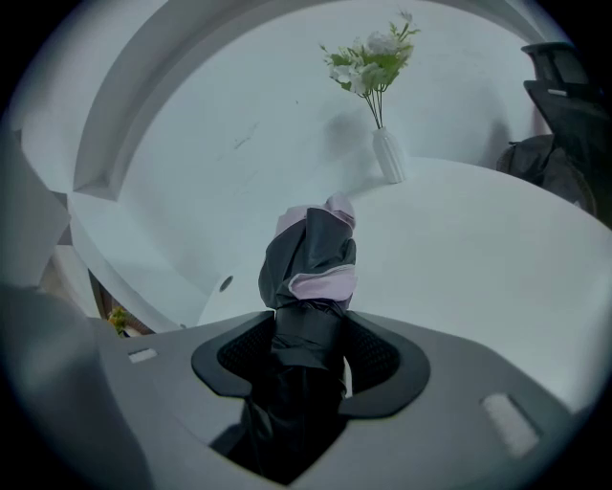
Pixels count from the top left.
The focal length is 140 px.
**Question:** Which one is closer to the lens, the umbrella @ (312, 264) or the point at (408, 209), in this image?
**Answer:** The umbrella @ (312, 264)

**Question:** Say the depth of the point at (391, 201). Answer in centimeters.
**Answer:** Approx. 25.9 centimeters

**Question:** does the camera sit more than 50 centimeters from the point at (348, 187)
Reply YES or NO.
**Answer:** NO

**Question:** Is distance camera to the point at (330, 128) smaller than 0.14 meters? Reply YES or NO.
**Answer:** NO

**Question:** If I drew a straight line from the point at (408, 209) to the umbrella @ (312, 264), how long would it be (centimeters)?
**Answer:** Approx. 22.3 centimeters

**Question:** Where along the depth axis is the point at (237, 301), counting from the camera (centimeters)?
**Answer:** Approx. 30.2 centimeters

